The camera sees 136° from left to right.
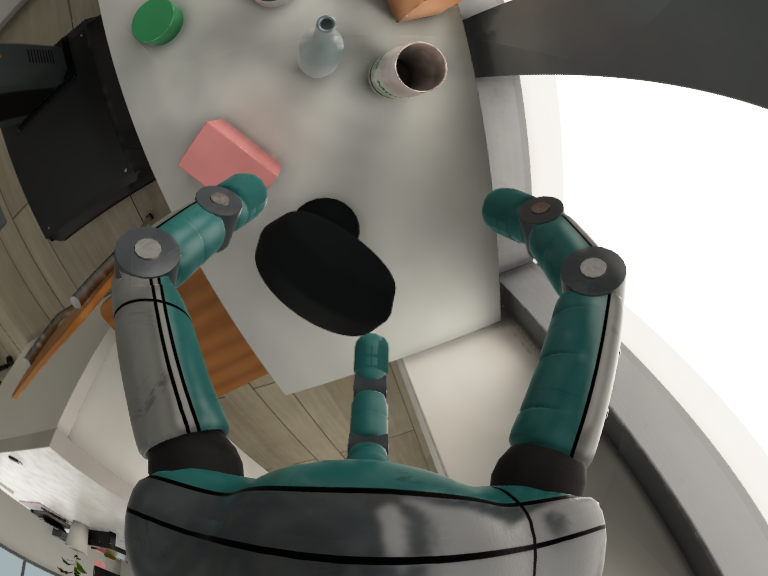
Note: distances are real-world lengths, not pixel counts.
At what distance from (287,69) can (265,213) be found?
0.522 ft

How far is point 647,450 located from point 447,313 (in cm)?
33.4

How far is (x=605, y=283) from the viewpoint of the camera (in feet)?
0.206

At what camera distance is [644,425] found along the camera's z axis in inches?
9.89

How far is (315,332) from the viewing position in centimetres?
43.8

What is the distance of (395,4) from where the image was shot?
0.229 metres

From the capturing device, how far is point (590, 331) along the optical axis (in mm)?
57

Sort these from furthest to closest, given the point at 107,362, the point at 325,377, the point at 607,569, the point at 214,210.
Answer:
the point at 107,362
the point at 325,377
the point at 607,569
the point at 214,210

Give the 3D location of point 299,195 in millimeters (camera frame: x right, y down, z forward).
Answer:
(-93, -102, 336)

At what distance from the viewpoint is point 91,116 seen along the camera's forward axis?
467mm

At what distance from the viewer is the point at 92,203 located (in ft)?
1.889

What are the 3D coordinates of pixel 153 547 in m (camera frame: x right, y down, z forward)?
(-0.031, 0.035, 0.025)

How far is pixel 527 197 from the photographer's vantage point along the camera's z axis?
0.101 metres

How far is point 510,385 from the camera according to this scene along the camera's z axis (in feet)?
1.349

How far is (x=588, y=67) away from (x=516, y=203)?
0.646 ft

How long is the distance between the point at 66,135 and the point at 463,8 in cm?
91.7

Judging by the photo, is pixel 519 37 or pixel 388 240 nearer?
pixel 519 37

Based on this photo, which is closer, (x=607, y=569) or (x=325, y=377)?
(x=607, y=569)

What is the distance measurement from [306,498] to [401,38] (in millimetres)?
370

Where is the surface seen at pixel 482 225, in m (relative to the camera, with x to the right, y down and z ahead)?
(0.130, -0.083, 0.408)

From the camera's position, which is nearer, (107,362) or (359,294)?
(359,294)

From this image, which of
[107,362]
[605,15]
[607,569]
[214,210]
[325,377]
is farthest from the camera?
[107,362]

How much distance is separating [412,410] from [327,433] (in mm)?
491
